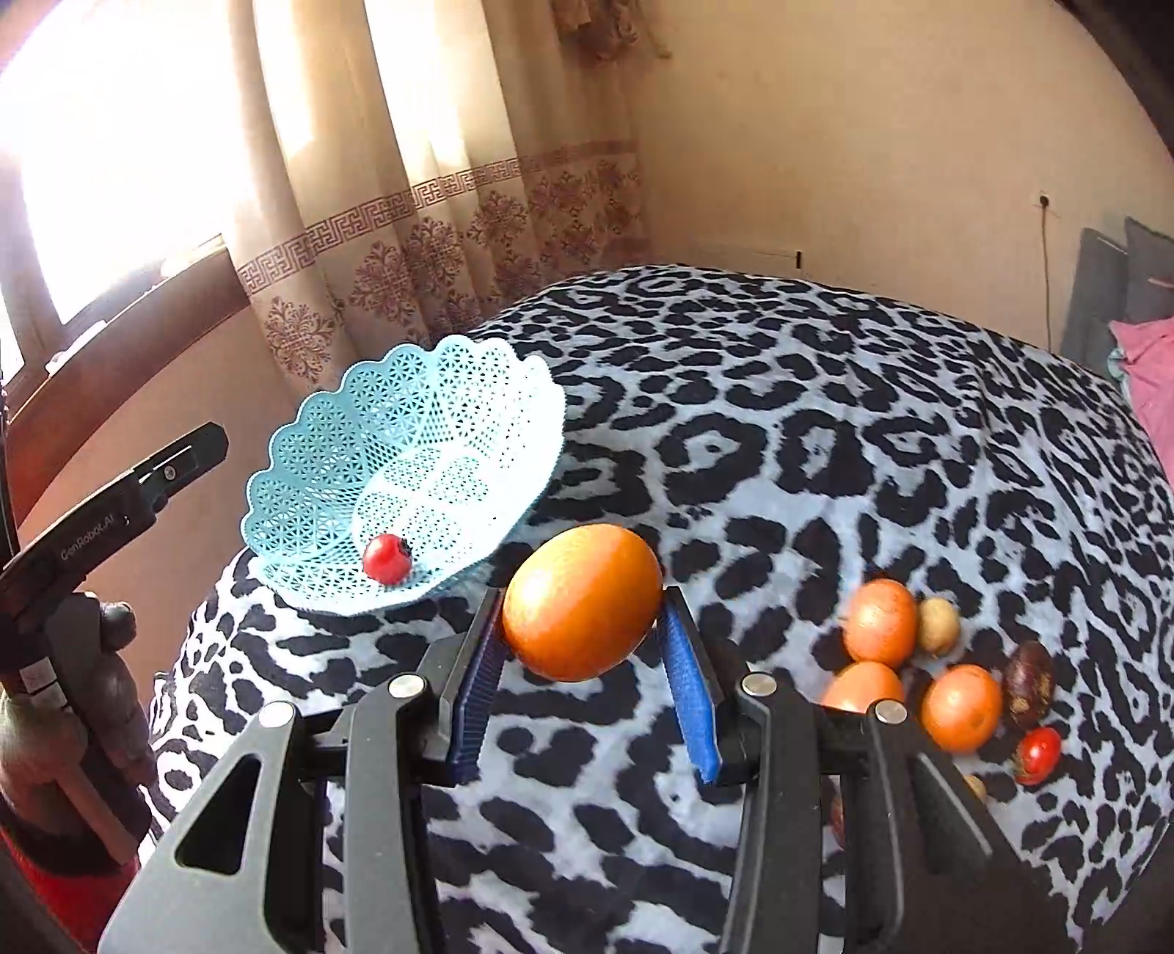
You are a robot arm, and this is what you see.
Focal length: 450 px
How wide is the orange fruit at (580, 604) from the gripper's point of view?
Approximately 4.2 cm

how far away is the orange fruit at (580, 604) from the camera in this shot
Approximately 10.0 cm

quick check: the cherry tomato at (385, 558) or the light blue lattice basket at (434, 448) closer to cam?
The cherry tomato

